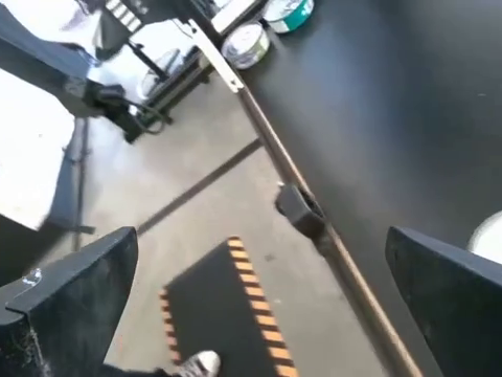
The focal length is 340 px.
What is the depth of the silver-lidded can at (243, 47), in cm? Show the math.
Real size ≈ 7.9 cm
Endpoints: (230, 62), (262, 29)
Size in the image = √((262 - 230)² + (62 - 29)²) = 46 px
Distance from the camera = focal length × real size / size in the image = 340 × 7.9 / 46 = 58.4 cm
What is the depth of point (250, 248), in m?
1.416
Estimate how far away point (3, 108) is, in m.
2.371
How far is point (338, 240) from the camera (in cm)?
36.9
